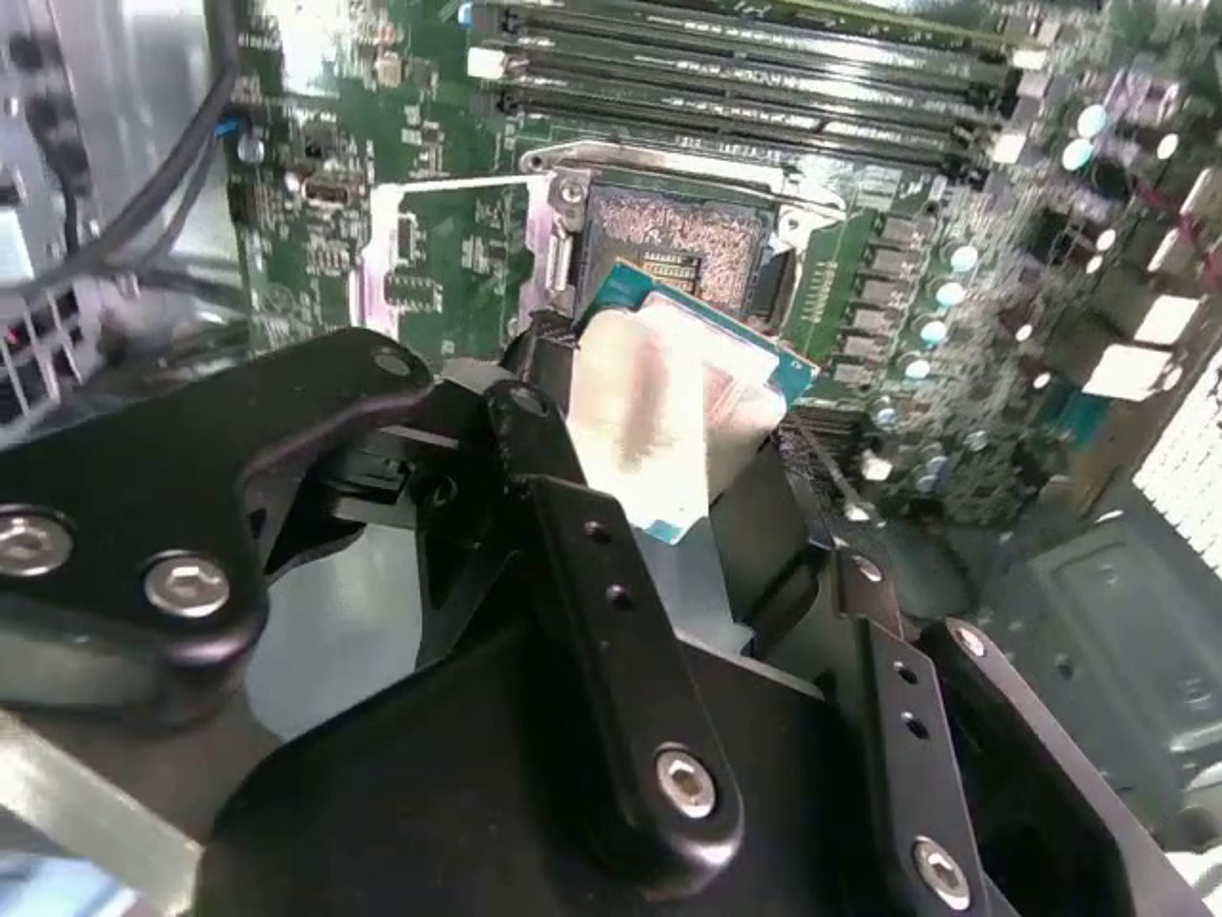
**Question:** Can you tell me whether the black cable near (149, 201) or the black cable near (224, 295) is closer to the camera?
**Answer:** the black cable near (149, 201)

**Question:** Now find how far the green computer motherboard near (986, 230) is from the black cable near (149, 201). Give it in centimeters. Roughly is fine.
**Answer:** around 25 centimeters

